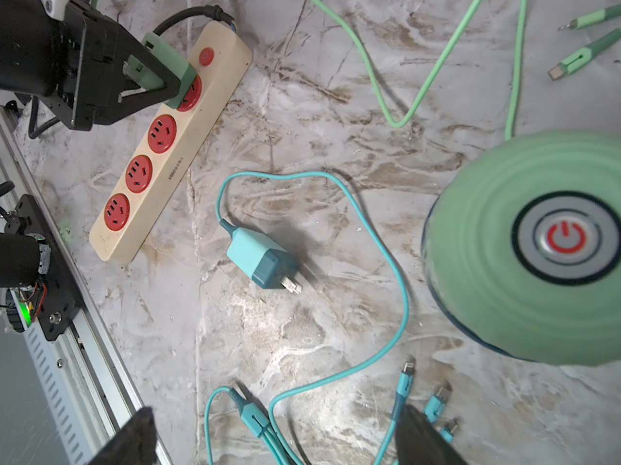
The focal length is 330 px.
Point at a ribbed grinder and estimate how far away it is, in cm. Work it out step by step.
Position in the image: (484, 272)
Opposite edges: (567, 363), (574, 132)
Size in the image = √((574 − 567)² + (363 − 132)²) = 231 px
True size ≈ 7.3 cm
Distance from the camera = focal length × true size / size in the image = 330 × 7.3 / 231 = 10.4 cm
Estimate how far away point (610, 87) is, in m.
0.192
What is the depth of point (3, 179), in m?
0.510
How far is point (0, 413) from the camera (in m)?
0.438
